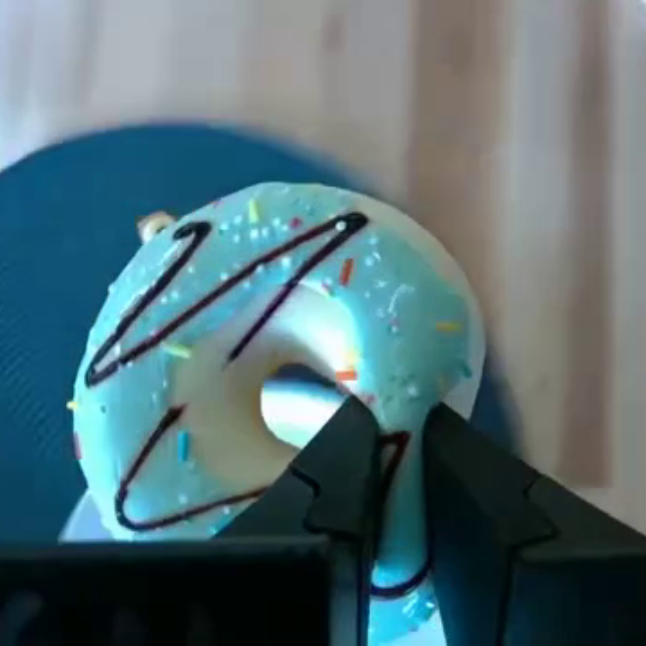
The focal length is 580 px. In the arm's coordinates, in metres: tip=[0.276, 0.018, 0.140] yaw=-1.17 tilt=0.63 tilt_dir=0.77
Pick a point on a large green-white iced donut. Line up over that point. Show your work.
Large green-white iced donut: at (270, 359)
Spot straight below the gripper: (468, 451)
Gap right in the picture ≈ -0.025 m
Gap up in the picture ≈ 0.014 m
Picture right, in the arm's axes = (cos(yaw), sin(yaw)) = (cos(-1.17), sin(-1.17)) = (0.390, -0.921)
Picture up, in the arm's axes = (-sin(yaw), cos(yaw)) = (0.921, 0.390)
Move = gap right × picture right + gap up × picture up = -0.025 × (0.390, -0.921) + 0.014 × (0.921, 0.390) = (0.003, 0.028) m
Goal = tip + move = (0.276, 0.018) + (0.003, 0.028) = (0.279, 0.046) m
Distance to move = √(0.003² + 0.028²) = 0.028 m
Already lined up (within 0.02 m)? 0.028 ≥ 0.02, so no
